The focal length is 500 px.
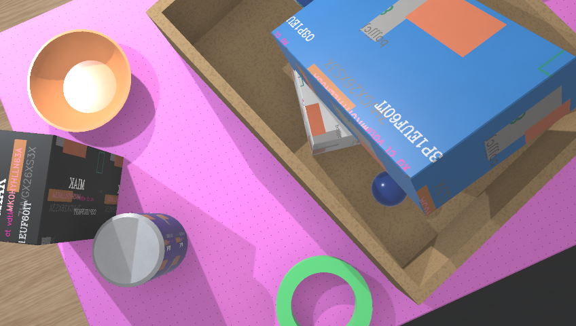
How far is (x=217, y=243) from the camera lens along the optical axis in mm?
603

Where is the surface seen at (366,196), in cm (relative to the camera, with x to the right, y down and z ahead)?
(9.5, 4.1, 60.0)

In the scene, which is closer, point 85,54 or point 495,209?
point 495,209

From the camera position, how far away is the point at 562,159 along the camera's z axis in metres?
0.482

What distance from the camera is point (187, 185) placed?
0.611 m

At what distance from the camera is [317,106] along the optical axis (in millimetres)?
517

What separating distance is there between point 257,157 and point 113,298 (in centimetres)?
24.3

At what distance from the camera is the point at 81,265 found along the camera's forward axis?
60.5 cm

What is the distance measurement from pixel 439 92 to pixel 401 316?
32.2 cm

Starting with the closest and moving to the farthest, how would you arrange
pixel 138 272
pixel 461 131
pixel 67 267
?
pixel 461 131 < pixel 138 272 < pixel 67 267

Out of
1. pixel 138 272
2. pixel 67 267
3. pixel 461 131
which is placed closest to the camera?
pixel 461 131

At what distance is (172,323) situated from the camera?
594 millimetres

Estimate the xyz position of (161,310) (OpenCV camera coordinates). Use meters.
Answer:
(-0.152, 0.177, 0.596)

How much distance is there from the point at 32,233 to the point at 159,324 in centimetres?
21.9

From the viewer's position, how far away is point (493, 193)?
55.1 centimetres

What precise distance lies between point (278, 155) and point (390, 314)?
0.248 metres

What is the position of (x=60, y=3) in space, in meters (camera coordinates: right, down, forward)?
(-0.726, -0.507, 1.580)

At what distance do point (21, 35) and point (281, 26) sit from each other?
14.44 inches

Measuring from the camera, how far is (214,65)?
62.3cm

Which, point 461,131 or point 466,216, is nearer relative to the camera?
point 461,131

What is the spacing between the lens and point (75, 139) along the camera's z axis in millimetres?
621

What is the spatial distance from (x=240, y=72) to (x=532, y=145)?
36.6 centimetres
